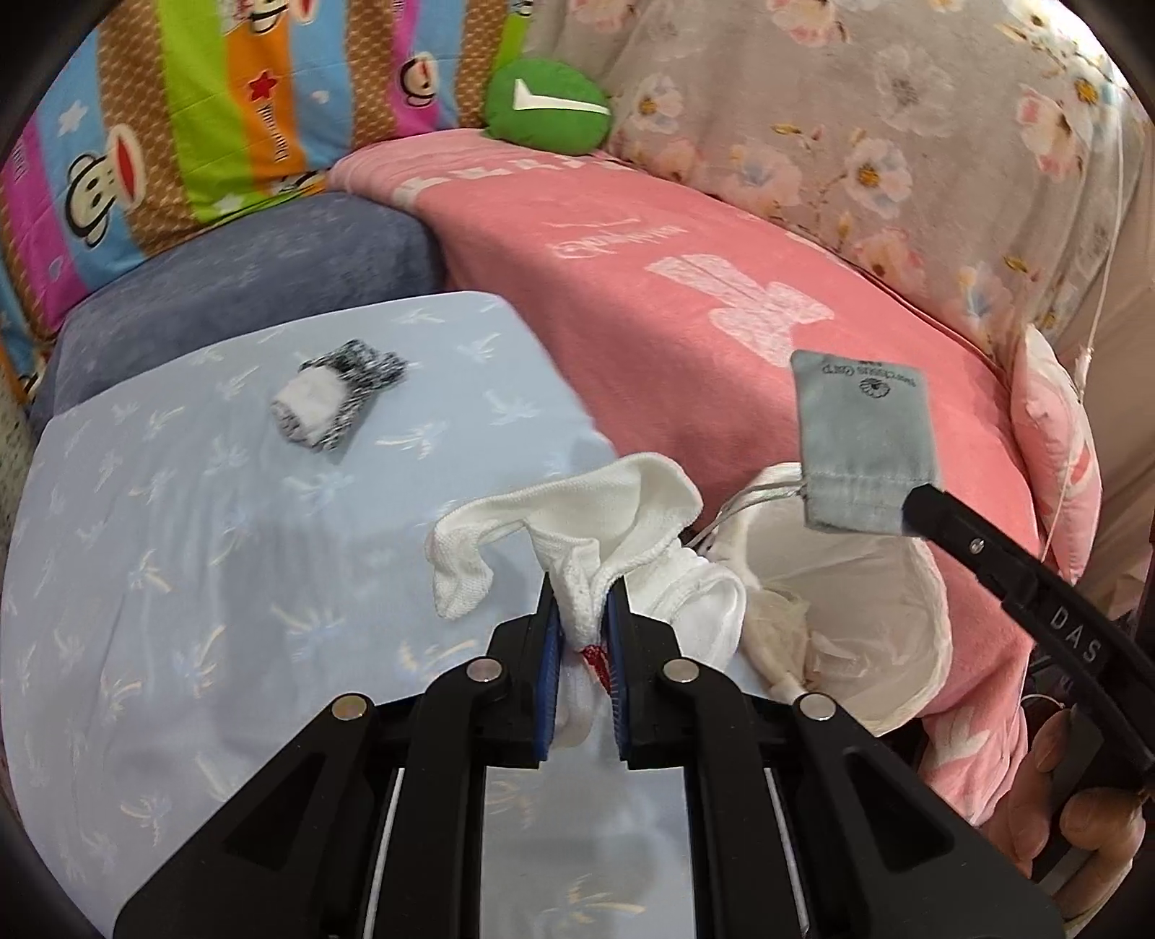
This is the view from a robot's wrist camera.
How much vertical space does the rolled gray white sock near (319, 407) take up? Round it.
0.04 m.
